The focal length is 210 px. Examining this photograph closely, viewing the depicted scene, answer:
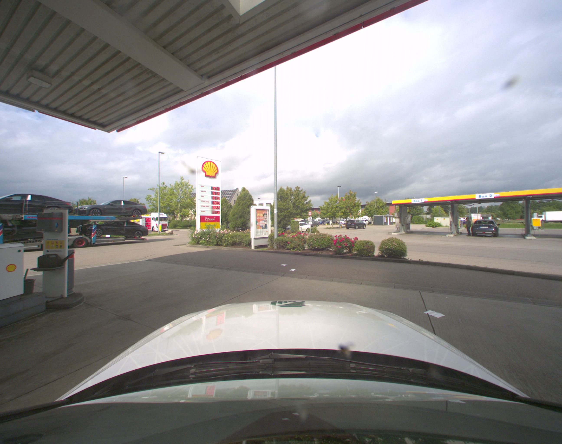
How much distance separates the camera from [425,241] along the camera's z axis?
16082mm

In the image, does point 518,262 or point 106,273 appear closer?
point 106,273

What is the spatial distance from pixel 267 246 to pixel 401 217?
17.7m

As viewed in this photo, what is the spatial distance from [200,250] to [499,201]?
28.5 metres

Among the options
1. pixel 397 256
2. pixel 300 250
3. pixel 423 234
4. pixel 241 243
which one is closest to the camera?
pixel 397 256

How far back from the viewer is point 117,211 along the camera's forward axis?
56.8ft

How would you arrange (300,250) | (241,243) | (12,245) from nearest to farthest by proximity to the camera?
(12,245), (300,250), (241,243)

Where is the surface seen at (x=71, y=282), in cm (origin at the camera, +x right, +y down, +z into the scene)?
(-441, 126, 434)

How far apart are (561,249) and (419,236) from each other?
9501 mm

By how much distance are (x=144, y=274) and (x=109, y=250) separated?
9.37 meters

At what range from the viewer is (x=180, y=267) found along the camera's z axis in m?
7.98

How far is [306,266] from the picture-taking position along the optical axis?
7.34m

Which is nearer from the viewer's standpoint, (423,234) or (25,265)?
(25,265)

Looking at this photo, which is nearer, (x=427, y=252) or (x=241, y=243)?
(x=427, y=252)

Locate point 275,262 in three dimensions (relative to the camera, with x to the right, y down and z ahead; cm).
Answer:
(-38, 162, 835)

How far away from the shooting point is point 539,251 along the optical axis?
35.0 ft

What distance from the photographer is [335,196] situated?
39.3m

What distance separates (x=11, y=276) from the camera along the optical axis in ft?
10.8

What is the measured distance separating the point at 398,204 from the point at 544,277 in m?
18.9

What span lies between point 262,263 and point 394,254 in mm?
5257

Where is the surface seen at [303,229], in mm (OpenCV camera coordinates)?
(2660, 1227, 29883)

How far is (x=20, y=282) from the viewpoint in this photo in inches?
135

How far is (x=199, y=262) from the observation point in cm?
858
